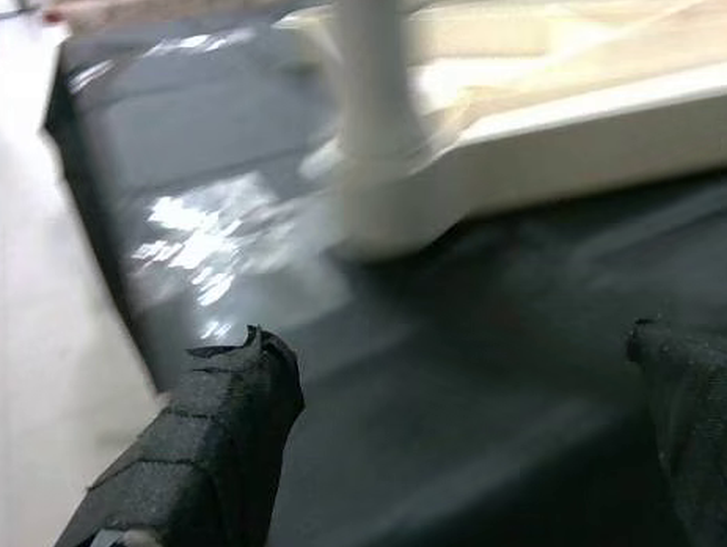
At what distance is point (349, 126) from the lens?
241mm

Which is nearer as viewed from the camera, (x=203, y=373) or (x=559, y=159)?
(x=203, y=373)

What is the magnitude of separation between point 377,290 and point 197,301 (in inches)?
2.63

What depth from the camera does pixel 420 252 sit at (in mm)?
243

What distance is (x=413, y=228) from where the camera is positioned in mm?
241

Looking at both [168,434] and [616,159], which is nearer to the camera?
[168,434]

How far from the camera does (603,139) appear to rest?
24.4cm

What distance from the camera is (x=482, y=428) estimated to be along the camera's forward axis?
164 millimetres

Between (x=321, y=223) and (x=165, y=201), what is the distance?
0.10 meters

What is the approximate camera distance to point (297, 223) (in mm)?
276

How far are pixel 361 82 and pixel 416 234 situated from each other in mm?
58

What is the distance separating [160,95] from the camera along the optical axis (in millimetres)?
515

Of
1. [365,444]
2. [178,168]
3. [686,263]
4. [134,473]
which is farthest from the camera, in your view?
[178,168]

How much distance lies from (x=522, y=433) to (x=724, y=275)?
99 mm

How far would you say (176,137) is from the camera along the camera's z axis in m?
0.41

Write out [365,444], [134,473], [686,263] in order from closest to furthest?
[134,473] → [365,444] → [686,263]

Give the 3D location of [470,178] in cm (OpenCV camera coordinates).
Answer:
(4.0, -3.6, 24.1)

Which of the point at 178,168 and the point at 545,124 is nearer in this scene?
the point at 545,124

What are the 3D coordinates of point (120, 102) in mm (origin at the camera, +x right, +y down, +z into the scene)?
(-186, -130, 511)

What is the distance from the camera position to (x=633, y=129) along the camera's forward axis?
245mm

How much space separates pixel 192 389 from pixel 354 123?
173 mm

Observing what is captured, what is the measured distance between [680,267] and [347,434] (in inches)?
5.05

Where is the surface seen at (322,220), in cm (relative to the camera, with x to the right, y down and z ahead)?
(-1.7, -2.2, 27.6)
